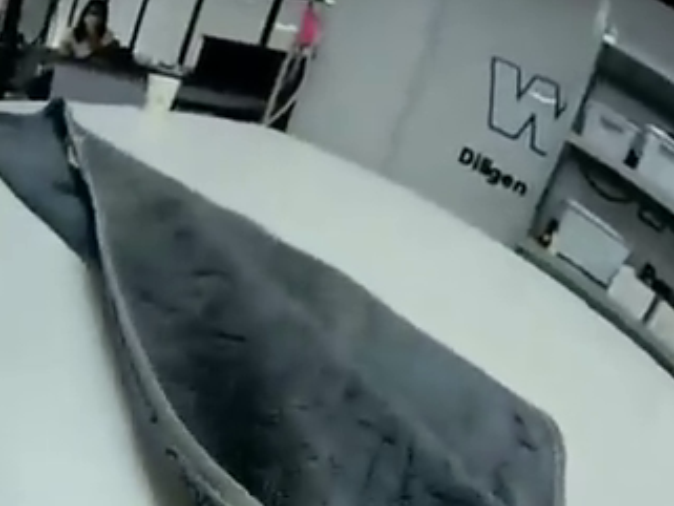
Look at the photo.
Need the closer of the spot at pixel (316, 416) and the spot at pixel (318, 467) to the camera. The spot at pixel (318, 467)
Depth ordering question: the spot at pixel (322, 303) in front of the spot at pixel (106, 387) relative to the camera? No
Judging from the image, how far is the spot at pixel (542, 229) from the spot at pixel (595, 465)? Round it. 93 inches
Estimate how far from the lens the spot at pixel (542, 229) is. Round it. 95 inches
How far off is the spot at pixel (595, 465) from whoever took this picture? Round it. 11 inches
